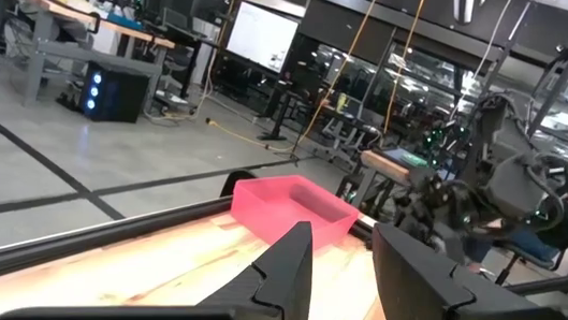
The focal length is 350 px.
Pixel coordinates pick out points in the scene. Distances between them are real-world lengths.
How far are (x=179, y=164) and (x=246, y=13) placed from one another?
8.966 feet

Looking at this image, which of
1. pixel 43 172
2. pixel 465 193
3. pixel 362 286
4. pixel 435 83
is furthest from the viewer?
pixel 435 83

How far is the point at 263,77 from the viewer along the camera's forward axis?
16.044 ft

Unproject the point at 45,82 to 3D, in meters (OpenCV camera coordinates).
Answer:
(-2.175, -0.709, 3.364)

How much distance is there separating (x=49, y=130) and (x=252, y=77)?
9.360 feet

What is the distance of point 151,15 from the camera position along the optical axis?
3.456 metres

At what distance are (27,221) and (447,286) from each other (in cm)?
203.1

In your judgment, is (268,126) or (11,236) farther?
(268,126)

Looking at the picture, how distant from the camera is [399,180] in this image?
1.971m

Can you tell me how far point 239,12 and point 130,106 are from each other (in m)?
2.267

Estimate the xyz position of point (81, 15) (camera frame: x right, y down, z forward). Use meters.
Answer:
(-1.480, -1.055, 2.695)

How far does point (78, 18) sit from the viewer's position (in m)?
2.698

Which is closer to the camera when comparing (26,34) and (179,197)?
(179,197)

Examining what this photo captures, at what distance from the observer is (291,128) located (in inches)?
199.84

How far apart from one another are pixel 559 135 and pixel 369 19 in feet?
8.405

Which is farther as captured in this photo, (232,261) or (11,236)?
(11,236)

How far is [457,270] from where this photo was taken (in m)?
0.068

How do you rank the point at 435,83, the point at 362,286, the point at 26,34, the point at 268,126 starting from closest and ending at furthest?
the point at 362,286 < the point at 26,34 < the point at 435,83 < the point at 268,126

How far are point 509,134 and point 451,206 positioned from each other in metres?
0.189

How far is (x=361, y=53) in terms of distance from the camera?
14.299 feet

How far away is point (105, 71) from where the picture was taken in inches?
118.56

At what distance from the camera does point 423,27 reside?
13.227ft

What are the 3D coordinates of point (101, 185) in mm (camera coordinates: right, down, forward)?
(-1114, 157, 2205)
